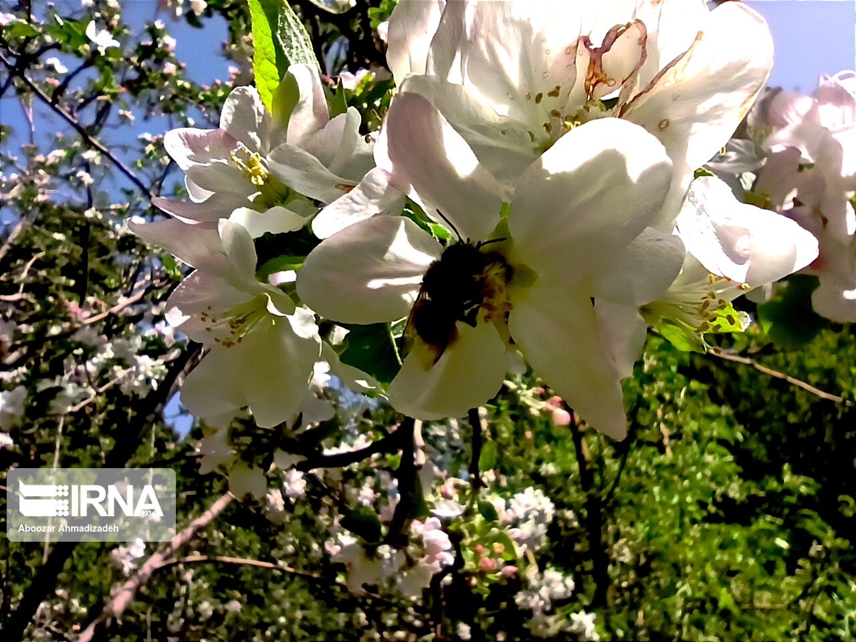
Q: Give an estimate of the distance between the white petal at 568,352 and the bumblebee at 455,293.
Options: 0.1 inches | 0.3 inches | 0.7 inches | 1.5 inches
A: 0.7 inches
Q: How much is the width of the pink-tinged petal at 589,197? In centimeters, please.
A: 1.5 centimeters
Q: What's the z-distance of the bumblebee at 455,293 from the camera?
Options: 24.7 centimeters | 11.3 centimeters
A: 11.3 centimeters
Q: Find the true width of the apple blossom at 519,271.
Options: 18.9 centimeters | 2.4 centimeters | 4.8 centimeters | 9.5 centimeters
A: 4.8 centimeters
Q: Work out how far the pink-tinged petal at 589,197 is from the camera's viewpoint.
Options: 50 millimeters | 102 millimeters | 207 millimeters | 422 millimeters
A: 102 millimeters
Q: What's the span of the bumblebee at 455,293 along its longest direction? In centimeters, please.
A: 1.9 centimeters
